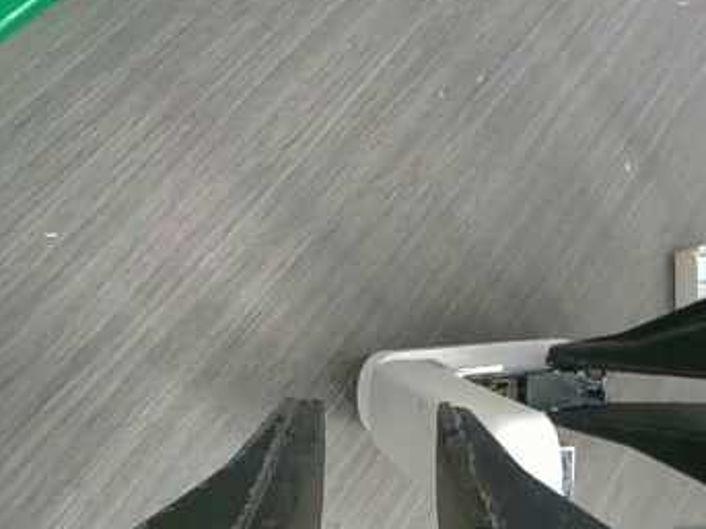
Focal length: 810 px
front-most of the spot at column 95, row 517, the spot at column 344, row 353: spot at column 95, row 517
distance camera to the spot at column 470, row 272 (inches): 12
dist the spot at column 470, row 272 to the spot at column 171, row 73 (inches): 5
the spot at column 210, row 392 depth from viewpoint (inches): 10
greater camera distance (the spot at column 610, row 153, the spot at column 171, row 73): spot at column 610, row 153
